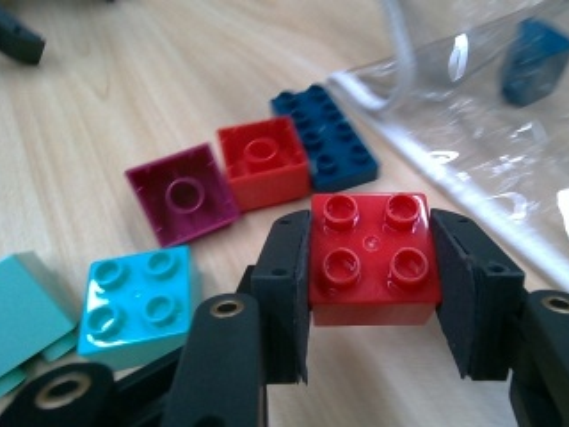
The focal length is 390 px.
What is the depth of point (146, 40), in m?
0.247
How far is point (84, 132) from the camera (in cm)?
19.3
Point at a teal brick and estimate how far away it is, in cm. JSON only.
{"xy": [4, 315], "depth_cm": 11.3}
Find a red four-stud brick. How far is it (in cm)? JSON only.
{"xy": [372, 255], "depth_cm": 9.5}
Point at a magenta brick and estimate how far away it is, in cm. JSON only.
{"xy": [184, 193], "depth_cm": 14.9}
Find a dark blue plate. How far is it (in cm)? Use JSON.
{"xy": [324, 136], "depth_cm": 18.2}
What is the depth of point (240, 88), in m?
0.218
